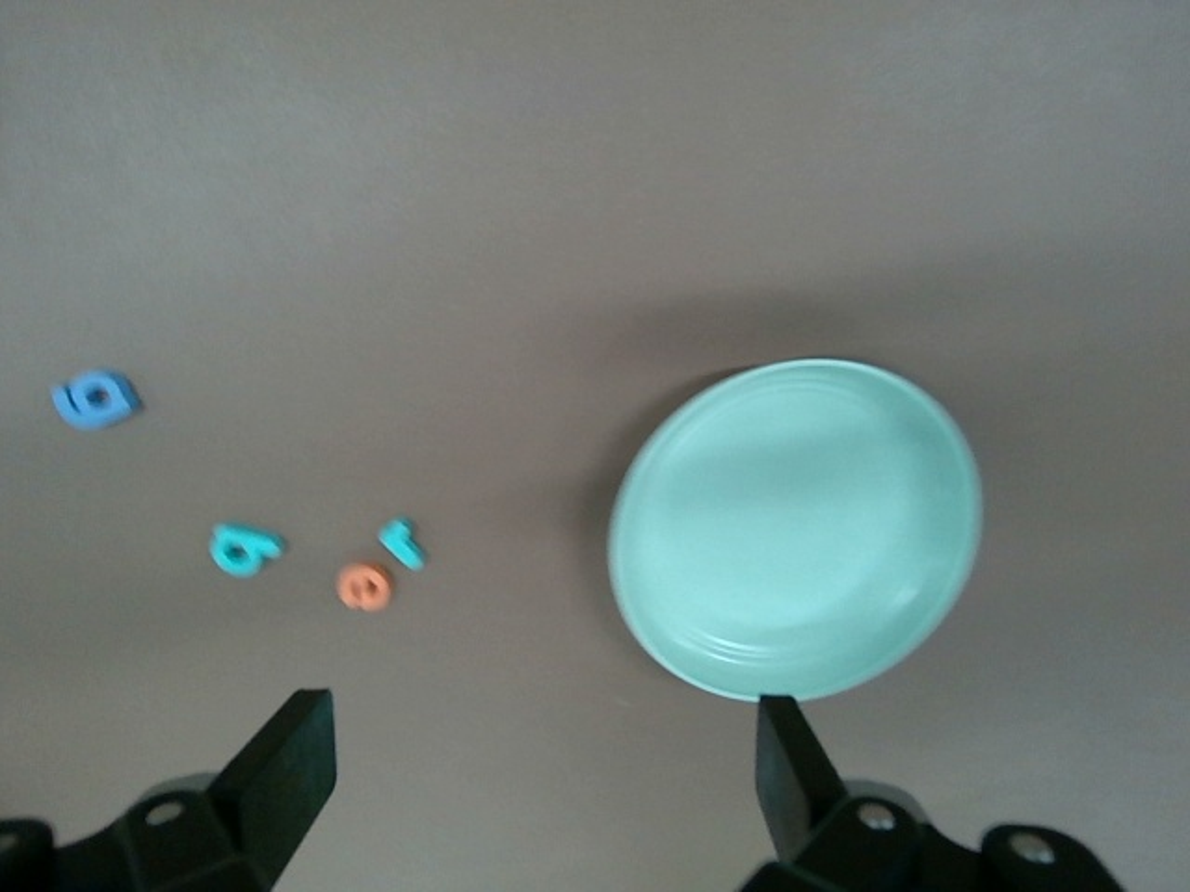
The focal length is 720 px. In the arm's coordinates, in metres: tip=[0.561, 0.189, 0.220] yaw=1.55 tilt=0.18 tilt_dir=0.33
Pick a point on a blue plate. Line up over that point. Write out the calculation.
Blue plate: at (794, 519)
Spot straight below the gripper: (547, 443)
Gap right in the image ≈ 0.135 m
Gap up in the image ≈ -0.046 m
Image right, in the arm's axes = (cos(yaw), sin(yaw)) = (cos(1.55), sin(1.55)) = (0.021, 1.000)
Image up, in the arm's axes = (-sin(yaw), cos(yaw)) = (-1.000, 0.021)
Move = gap right × image right + gap up × image up = 0.135 × (0.021, 1.000) + (-0.046) × (-1.000, 0.021) = (0.049, 0.134) m
Target = tip + move = (0.561, 0.189) + (0.049, 0.134) = (0.610, 0.323) m
Length of the move = √(0.049² + 0.134²) = 0.143 m
Lined up before moving (within 0.02 m)? 0.143 ≥ 0.02, so no
